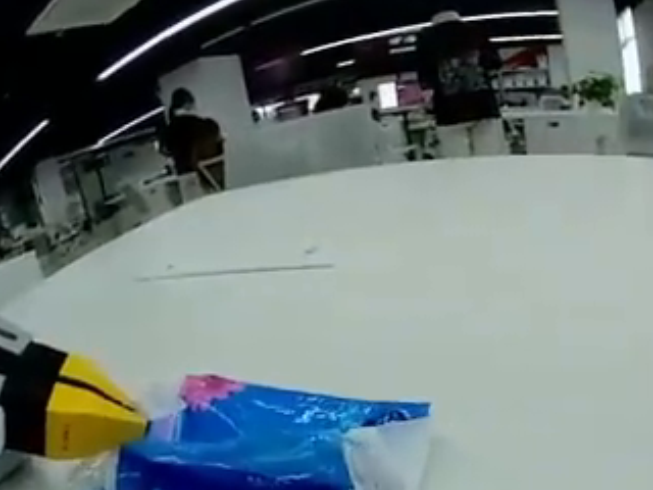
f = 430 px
Estimate how far from the lens the surface at (388, 231) is. No need to be exact.
0.4 m
the depth at the surface at (517, 54)? No need to be exact.
4.6 m
Please tell me the depth of the surface at (482, 39) as seen from the camera. No need to be exact.
2.2 m
which is deeper the surface at (488, 105) or the surface at (133, 297)
The surface at (488, 105)
Please identify which of the surface at (523, 35) and the surface at (470, 129) is nearest the camera.
The surface at (470, 129)
